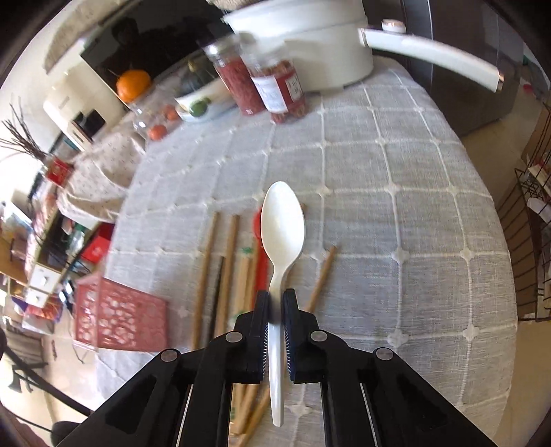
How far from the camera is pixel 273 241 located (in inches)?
4.90

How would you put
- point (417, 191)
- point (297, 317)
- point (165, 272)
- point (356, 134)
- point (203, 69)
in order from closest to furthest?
point (297, 317)
point (417, 191)
point (356, 134)
point (165, 272)
point (203, 69)

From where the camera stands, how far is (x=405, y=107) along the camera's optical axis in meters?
0.213

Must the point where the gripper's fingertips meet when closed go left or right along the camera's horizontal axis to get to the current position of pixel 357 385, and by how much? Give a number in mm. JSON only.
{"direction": "right", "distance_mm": 23}

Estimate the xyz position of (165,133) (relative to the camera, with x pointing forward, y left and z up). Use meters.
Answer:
(0.400, 0.260, 0.255)

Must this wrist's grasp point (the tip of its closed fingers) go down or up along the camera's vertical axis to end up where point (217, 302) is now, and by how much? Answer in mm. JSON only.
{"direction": "down", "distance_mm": 25}

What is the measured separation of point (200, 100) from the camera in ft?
0.947

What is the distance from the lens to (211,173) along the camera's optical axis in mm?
284

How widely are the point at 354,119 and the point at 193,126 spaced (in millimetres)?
315

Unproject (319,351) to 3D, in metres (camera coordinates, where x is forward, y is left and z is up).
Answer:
(0.068, -0.015, -0.040)

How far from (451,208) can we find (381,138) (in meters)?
0.116

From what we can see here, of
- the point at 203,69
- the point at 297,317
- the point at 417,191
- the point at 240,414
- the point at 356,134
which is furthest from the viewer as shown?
the point at 203,69

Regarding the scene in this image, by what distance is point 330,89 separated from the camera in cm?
26.2

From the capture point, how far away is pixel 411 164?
0.186 m

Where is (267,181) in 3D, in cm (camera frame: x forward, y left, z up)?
(24.3, 1.2, 7.1)

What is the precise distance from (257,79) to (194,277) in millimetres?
256

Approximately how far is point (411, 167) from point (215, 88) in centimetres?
32.3

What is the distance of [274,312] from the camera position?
10.2 cm

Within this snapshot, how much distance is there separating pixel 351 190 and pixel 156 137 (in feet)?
1.480

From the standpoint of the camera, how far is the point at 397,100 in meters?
0.221

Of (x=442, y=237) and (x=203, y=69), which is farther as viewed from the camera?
(x=203, y=69)

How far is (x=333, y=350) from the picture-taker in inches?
2.58

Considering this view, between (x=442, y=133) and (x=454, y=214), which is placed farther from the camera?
(x=442, y=133)

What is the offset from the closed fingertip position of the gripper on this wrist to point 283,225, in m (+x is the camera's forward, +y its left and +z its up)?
(-0.004, -0.003, 0.046)

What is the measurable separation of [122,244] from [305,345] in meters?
0.377

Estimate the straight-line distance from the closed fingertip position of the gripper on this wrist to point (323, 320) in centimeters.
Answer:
6.0

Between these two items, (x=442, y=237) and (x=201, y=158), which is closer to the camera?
(x=442, y=237)
